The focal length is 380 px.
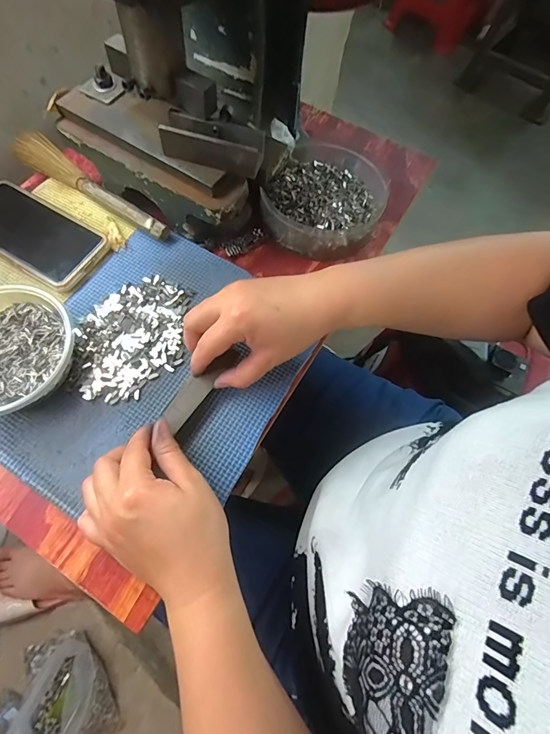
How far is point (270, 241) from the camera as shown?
42.4 cm

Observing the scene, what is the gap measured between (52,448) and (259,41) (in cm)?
41.6

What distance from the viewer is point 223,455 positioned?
32.5 cm

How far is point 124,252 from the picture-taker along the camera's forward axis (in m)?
0.398

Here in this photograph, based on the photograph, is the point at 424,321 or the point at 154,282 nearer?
the point at 424,321

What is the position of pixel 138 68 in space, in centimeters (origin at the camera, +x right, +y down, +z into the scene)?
(-11.6, -25.1, 30.7)

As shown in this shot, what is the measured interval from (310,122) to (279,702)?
2.009 feet

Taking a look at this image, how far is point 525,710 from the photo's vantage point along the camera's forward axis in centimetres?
16.0

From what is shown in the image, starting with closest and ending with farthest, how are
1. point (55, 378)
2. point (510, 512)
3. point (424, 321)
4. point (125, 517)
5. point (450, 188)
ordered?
point (510, 512)
point (125, 517)
point (55, 378)
point (424, 321)
point (450, 188)

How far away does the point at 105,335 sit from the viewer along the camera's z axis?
347 millimetres

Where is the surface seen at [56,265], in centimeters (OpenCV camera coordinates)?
(-22.2, -10.3, 37.0)

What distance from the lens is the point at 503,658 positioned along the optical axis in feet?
0.565

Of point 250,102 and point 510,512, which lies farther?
point 250,102

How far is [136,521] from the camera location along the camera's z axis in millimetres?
245

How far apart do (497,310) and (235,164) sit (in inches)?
10.24

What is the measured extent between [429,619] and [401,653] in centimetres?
2.0

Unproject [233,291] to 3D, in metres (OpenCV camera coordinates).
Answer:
(-0.033, -0.058, 0.289)

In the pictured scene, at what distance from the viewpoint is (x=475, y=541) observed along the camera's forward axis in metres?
0.203

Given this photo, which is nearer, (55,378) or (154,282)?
(55,378)

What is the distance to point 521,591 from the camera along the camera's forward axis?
18.2 cm

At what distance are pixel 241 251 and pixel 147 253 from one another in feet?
0.334

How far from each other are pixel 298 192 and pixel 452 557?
14.57 inches

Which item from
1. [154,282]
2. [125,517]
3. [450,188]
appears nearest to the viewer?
[125,517]
